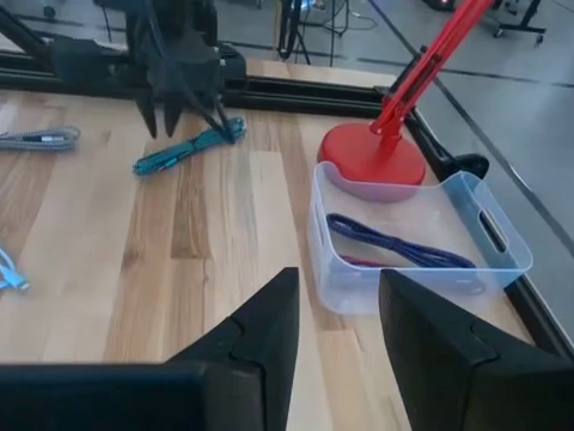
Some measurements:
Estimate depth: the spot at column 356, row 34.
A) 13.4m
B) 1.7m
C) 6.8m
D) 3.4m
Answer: D) 3.4m
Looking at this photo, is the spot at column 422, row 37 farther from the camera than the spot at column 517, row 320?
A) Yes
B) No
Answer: A) Yes
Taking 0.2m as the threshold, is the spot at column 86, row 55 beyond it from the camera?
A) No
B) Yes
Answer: B) Yes
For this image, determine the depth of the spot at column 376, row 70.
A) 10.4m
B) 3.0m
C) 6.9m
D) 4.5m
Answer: B) 3.0m
